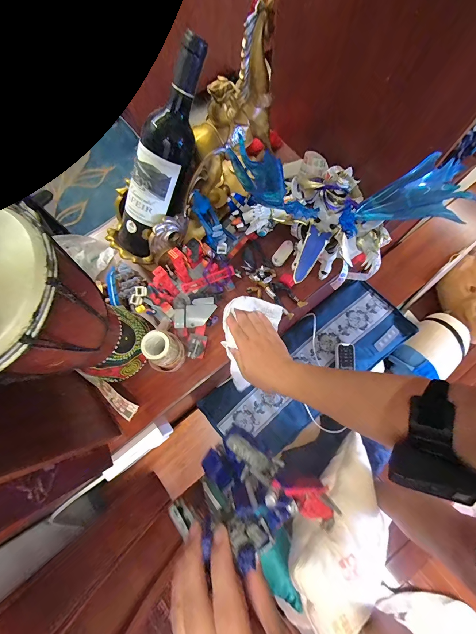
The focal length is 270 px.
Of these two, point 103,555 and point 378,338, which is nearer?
point 103,555

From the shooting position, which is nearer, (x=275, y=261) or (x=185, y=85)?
(x=185, y=85)

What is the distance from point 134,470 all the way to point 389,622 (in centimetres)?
70.2

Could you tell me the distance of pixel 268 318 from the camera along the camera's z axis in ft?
1.592

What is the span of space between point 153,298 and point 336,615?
79.8 centimetres

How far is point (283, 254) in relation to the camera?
20.37 inches

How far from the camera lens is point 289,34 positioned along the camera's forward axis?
0.428 meters

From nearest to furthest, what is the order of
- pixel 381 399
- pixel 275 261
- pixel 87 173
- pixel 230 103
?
pixel 381 399, pixel 230 103, pixel 275 261, pixel 87 173

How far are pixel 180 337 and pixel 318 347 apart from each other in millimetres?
434

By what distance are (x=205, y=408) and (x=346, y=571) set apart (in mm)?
470

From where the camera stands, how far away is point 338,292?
2.620 feet

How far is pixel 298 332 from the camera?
2.524ft

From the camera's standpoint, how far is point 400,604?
31.00 inches

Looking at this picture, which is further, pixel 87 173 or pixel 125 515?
pixel 87 173

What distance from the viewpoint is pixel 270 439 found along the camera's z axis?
69.1cm

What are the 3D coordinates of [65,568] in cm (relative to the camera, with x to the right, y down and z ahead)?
(-29.7, 43.5, 46.5)

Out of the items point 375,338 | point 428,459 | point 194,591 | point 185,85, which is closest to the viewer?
point 194,591

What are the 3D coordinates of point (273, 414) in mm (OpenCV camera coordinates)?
(95, 261, 721)

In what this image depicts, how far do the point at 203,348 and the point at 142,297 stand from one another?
0.140 meters

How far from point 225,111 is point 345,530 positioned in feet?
2.868

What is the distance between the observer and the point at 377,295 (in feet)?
2.655

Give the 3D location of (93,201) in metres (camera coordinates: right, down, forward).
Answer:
(-0.924, -0.735, 1.720)

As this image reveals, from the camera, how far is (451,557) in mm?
494
